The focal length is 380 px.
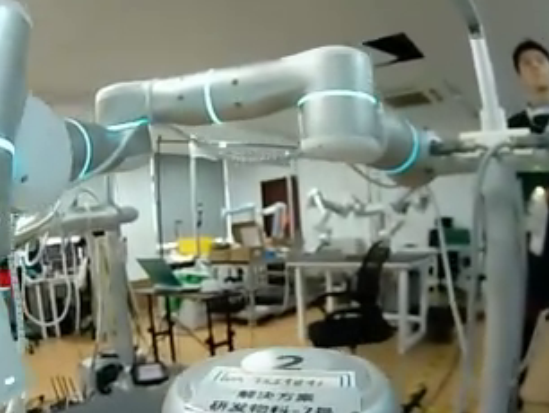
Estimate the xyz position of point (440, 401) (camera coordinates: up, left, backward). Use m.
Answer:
(-1.046, -0.926, -1.756)

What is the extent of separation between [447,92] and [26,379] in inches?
180.39

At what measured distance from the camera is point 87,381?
187.2cm

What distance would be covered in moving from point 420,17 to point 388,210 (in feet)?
5.732

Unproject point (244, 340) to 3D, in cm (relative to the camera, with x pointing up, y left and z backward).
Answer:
(-128.3, 29.5, -350.7)

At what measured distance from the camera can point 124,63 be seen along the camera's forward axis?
3.081 metres

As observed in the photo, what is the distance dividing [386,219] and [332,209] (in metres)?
0.541

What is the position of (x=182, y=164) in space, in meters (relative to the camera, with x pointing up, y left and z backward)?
(0.613, 1.273, -5.175)

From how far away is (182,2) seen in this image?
2331 mm

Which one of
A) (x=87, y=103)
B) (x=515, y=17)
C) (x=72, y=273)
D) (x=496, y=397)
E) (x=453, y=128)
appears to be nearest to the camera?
(x=496, y=397)

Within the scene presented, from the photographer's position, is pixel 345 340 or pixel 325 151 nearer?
pixel 325 151

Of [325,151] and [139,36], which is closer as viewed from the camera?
[325,151]

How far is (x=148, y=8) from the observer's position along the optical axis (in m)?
2.326

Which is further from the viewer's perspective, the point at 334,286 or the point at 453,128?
the point at 453,128

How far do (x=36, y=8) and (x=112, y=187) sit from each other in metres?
1.441

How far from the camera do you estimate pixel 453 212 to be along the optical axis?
457.5 cm

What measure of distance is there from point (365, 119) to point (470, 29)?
559 millimetres

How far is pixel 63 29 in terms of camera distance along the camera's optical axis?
7.561ft

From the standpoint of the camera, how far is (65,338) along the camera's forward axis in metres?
3.787

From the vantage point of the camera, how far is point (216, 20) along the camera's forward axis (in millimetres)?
2628

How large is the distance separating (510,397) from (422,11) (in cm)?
264.7

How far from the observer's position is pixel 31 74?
2.798m

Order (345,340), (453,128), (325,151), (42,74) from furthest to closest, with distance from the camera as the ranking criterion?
(453,128) → (42,74) → (345,340) → (325,151)
